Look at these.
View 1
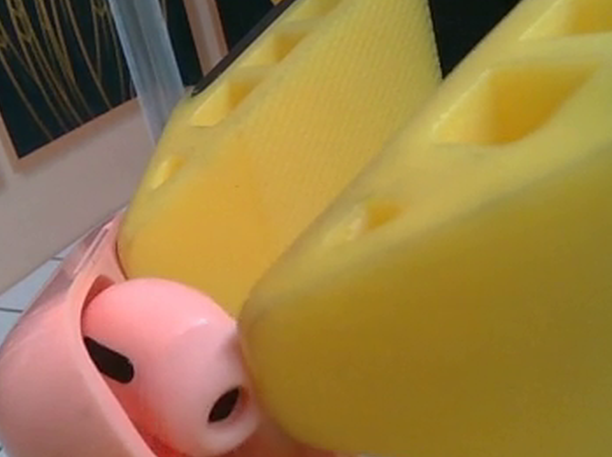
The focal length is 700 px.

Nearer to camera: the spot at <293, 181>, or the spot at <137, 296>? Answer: The spot at <137, 296>
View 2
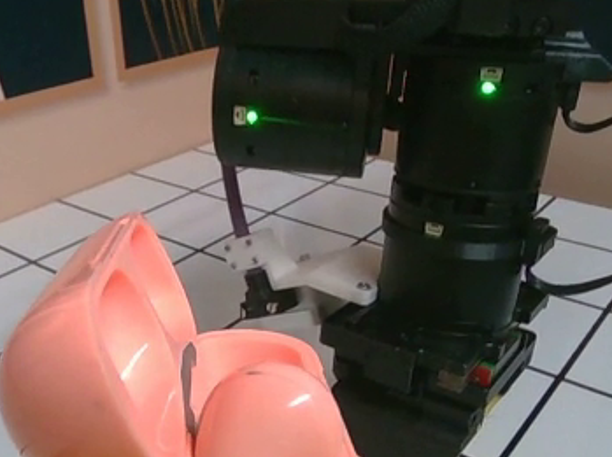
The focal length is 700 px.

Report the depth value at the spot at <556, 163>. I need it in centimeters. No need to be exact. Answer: 76cm
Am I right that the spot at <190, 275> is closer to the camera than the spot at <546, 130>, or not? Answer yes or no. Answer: No
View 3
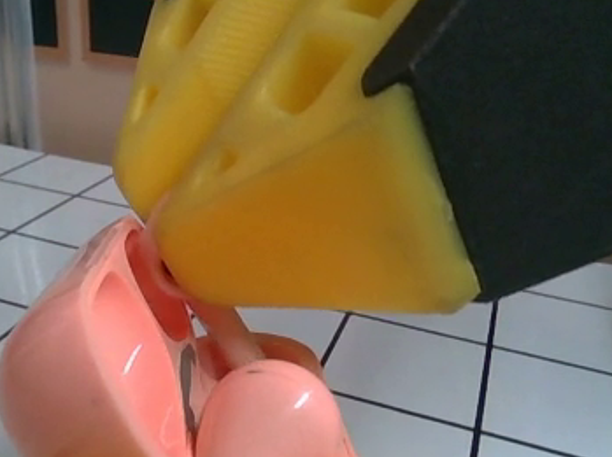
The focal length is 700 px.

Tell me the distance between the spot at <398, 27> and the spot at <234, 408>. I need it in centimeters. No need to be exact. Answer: 4cm
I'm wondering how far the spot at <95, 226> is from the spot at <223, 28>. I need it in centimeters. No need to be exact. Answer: 54cm
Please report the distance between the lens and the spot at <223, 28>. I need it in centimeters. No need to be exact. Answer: 10cm
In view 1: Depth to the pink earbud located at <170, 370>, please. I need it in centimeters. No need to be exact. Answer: 6cm
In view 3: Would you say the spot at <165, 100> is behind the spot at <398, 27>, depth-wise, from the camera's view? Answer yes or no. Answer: Yes
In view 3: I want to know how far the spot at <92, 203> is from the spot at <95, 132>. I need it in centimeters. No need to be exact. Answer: 20cm
